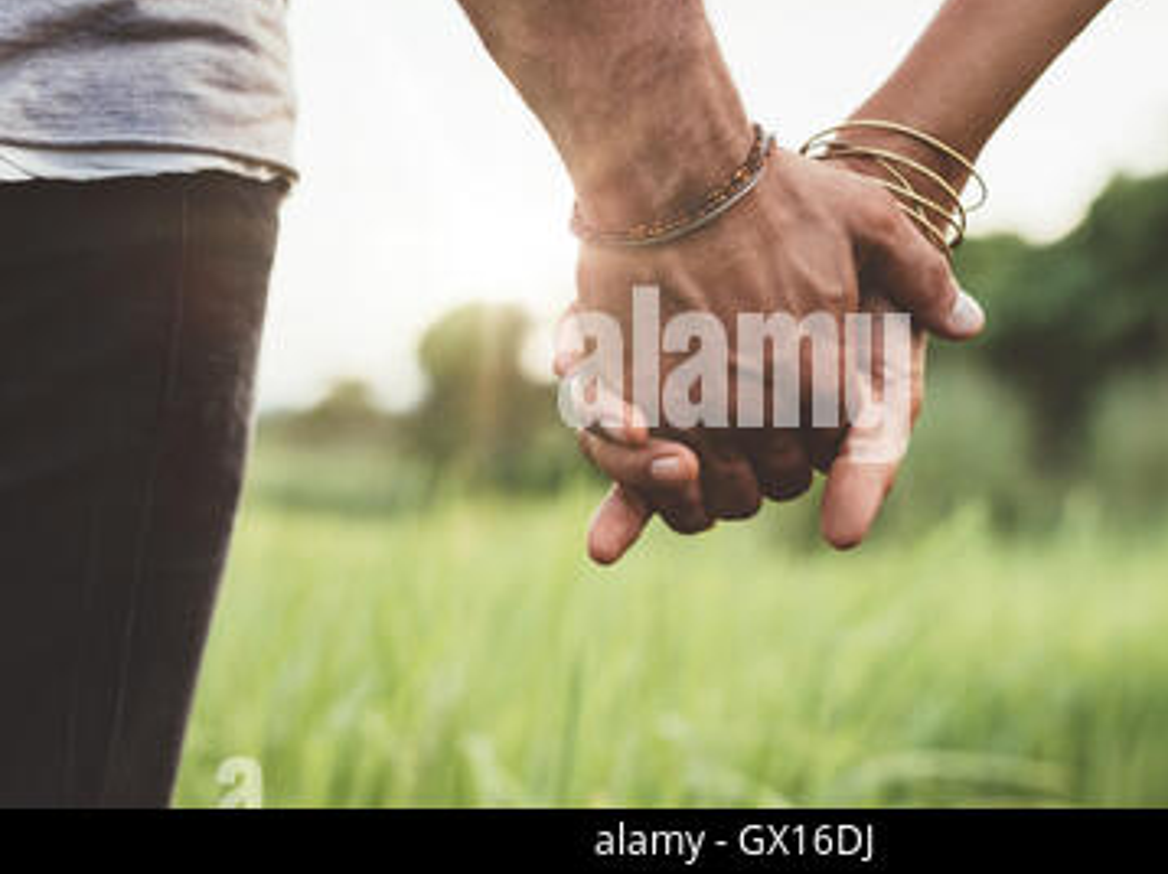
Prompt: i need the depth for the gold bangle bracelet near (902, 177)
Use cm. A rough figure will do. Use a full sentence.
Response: Seen from the camera, the gold bangle bracelet near (902, 177) lies at a depth of 71 cm.

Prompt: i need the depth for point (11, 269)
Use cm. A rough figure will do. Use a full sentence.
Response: Seen from the camera, point (11, 269) lies at a depth of 53 cm.

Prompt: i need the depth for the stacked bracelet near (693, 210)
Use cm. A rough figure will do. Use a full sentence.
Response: Seen from the camera, the stacked bracelet near (693, 210) lies at a depth of 64 cm.

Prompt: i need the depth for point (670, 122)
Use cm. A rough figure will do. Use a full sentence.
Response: Seen from the camera, point (670, 122) lies at a depth of 62 cm.

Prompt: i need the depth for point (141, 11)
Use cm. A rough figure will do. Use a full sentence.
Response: Seen from the camera, point (141, 11) lies at a depth of 53 cm.

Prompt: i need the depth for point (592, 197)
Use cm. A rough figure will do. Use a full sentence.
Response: Seen from the camera, point (592, 197) lies at a depth of 64 cm.

